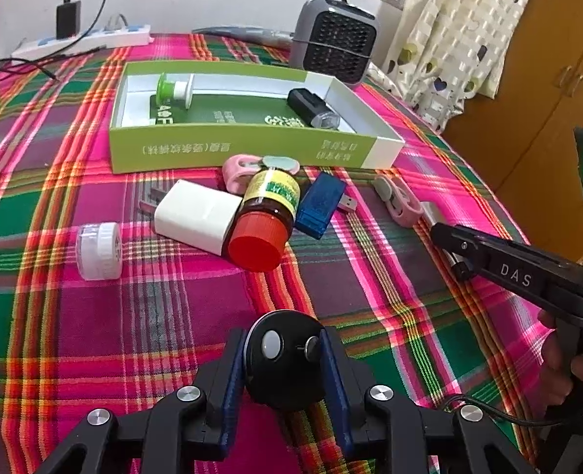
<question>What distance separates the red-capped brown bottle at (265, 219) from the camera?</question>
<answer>14.5 cm</answer>
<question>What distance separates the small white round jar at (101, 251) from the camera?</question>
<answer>11.1 cm</answer>
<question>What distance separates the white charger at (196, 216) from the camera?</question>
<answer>14.6 cm</answer>
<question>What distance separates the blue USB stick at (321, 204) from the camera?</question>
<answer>18.8 cm</answer>
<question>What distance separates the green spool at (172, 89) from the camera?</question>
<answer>22.5 cm</answer>
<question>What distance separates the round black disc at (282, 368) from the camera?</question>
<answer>10.3 cm</answer>
